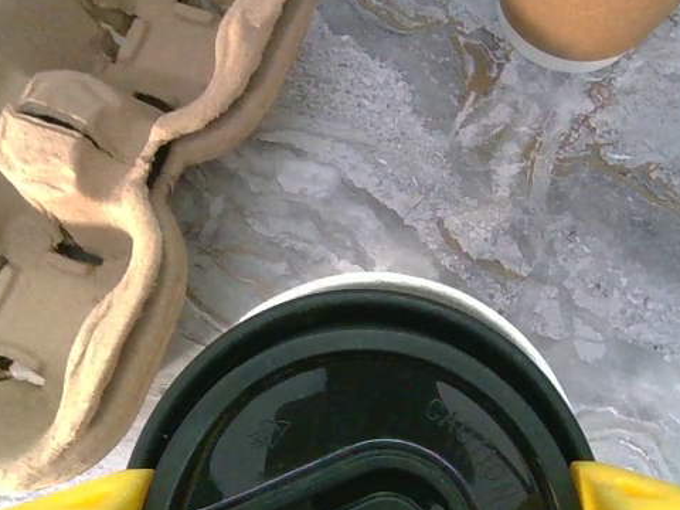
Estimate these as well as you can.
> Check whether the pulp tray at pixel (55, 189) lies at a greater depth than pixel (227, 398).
Yes.
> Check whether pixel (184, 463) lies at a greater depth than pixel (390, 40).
No.
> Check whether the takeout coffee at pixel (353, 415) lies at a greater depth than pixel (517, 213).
No.
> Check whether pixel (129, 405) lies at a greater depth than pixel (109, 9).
No.
